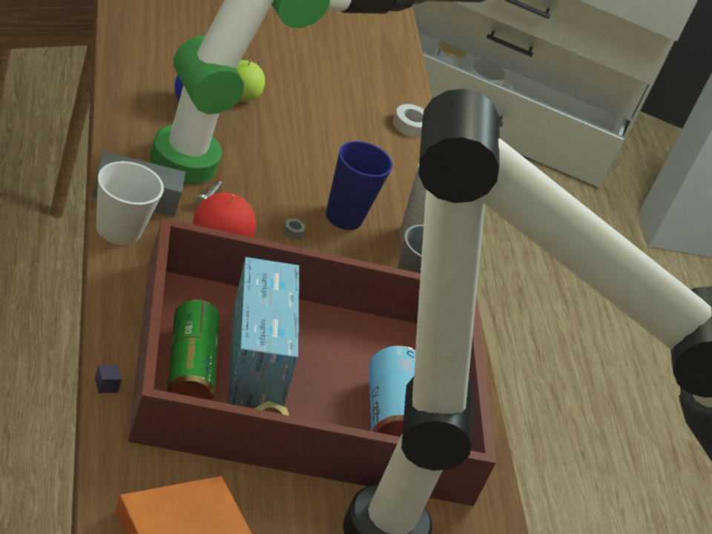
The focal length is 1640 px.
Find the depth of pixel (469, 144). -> Pixel (469, 144) appears at a camera distance of 1.41 meters.
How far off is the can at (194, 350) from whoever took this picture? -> The can at (194, 350) appears at a camera distance of 1.84 meters.
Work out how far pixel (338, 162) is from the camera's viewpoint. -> The image puts pixel (338, 162) at a depth of 2.13 meters.
